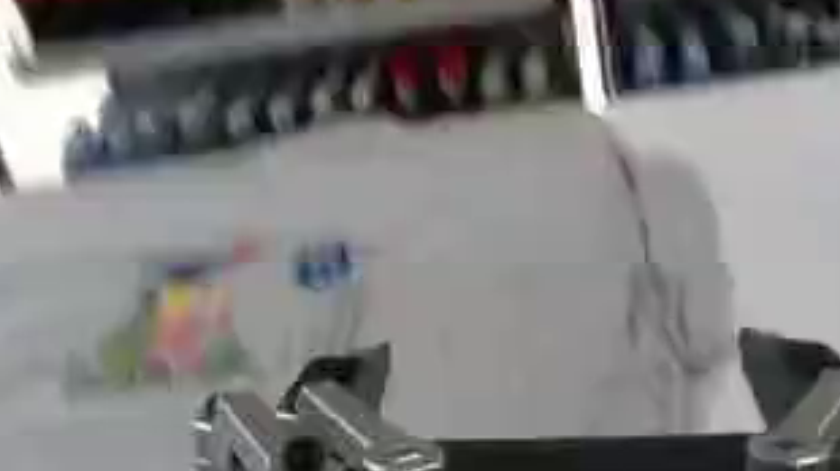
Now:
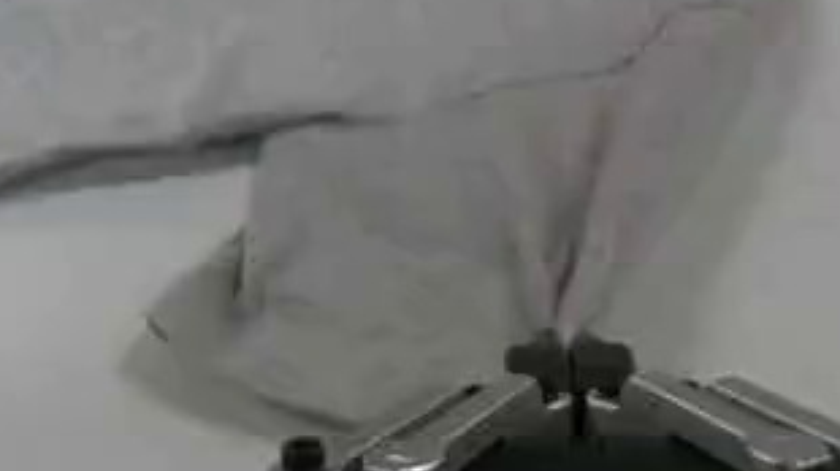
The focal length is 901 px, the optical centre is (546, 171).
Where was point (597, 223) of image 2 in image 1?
out of view
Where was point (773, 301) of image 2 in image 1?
out of view
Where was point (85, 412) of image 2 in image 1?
out of view
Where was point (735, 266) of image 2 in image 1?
out of view
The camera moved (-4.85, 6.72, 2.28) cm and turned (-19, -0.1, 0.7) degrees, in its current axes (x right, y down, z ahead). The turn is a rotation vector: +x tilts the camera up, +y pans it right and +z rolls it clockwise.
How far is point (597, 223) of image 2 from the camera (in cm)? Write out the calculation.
Match in image 1: out of view, so can't triangulate
Depth ~ 26.8 cm
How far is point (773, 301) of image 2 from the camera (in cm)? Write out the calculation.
Match in image 1: out of view, so can't triangulate
Depth ~ 25.1 cm
